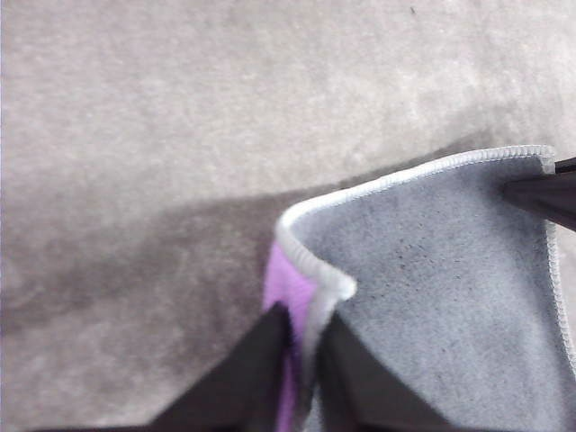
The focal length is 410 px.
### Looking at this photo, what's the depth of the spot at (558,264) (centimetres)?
~26.5 centimeters

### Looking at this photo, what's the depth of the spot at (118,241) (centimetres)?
~13.1 centimeters

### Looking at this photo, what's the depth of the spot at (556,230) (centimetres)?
~27.1 centimeters

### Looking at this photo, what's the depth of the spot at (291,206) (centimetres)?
~16.6 centimeters

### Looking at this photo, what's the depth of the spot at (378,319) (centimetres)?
~17.9 centimeters

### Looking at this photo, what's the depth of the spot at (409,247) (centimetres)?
~19.5 centimeters

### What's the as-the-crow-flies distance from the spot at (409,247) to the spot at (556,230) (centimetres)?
~14.0 centimeters

